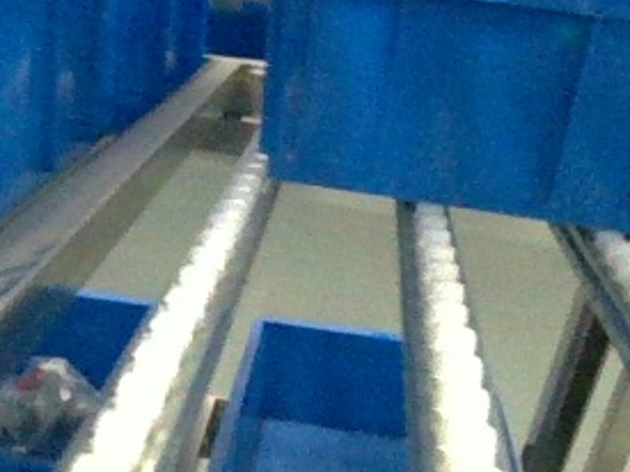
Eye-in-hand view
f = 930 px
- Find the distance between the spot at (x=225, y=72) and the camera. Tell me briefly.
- From the lens, the spot at (x=225, y=72) is about 1046 millimetres away.
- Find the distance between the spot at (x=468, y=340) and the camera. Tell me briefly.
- From the lens, the spot at (x=468, y=340) is about 509 millimetres away.
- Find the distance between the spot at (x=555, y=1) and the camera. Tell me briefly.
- From the lens, the spot at (x=555, y=1) is about 683 millimetres away.
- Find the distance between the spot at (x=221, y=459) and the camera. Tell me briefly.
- From the lens, the spot at (x=221, y=459) is about 1010 millimetres away.
